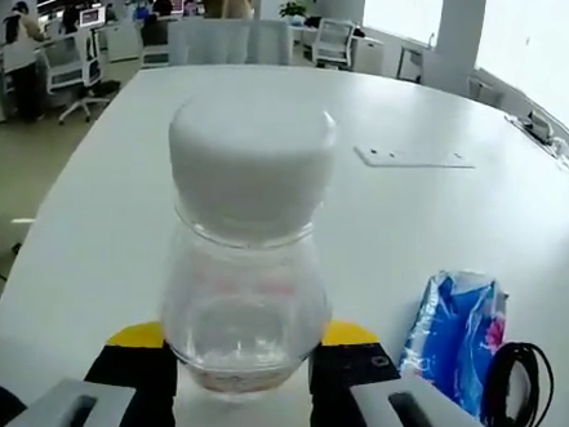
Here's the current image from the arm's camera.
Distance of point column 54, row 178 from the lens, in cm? 132.6
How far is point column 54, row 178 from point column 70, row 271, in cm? 176.5
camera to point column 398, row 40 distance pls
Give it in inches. 116.0
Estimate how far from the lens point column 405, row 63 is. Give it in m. 2.658
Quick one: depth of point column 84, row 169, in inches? 11.6
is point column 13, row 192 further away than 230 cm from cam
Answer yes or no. No.
